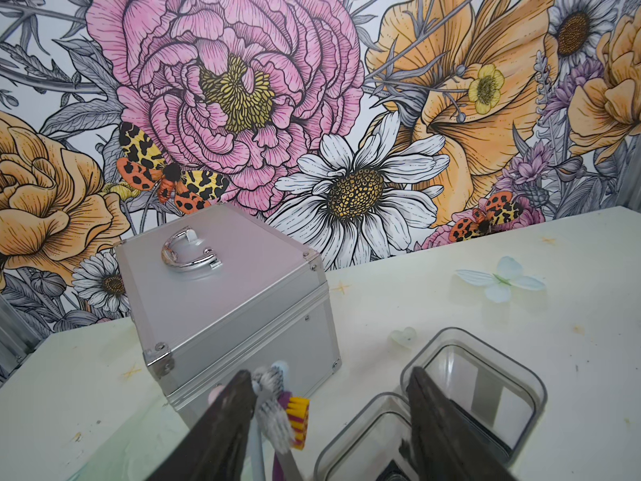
**Question:** How far in the gripper's pointing direction does the box @ (227,286) lie beyond the fingertips?
Options: 0.259 meters | 0.136 meters
**Answer:** 0.136 meters

**Question:** does the gripper need to shift left to line up with the box @ (227,286)
Options: Yes | No
**Answer:** Yes

